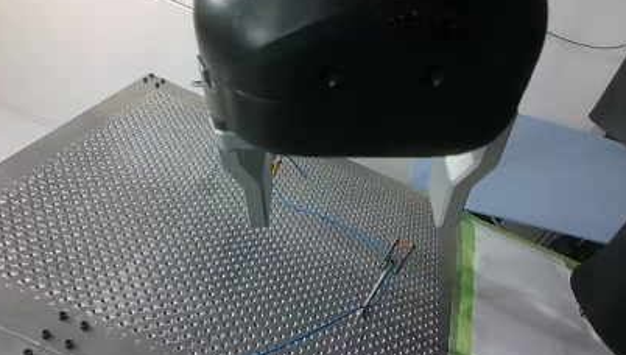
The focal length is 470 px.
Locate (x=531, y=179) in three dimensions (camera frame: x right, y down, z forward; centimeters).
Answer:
(57.7, 0.6, 124.5)

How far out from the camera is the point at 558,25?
142.9 centimetres

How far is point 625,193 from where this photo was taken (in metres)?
1.242

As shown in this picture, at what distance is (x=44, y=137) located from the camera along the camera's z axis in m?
0.852

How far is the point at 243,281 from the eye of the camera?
739 mm

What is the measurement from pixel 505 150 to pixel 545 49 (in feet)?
1.289

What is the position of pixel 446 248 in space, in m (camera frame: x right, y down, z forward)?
(0.282, 0.150, 0.994)

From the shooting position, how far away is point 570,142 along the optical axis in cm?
139.4

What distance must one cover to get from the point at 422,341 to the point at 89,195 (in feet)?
1.945

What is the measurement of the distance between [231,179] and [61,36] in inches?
45.02

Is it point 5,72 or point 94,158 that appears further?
point 5,72

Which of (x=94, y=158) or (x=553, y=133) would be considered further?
(x=553, y=133)

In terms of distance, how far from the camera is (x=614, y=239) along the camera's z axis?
105.1 cm

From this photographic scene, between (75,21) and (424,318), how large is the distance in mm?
1509

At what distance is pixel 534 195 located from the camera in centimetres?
120.1

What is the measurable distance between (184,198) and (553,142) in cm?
108.4

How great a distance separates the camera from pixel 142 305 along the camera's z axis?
0.646 meters

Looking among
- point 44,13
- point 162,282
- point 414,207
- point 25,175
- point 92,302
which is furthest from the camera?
point 44,13

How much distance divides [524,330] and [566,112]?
96.4cm

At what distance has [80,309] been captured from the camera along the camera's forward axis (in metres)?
0.611

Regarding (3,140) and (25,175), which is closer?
(25,175)

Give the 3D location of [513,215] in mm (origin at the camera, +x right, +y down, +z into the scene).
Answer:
(485, 93, 1143)

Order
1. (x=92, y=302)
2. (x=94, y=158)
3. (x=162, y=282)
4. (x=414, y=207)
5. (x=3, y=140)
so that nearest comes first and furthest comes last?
(x=92, y=302), (x=162, y=282), (x=94, y=158), (x=414, y=207), (x=3, y=140)
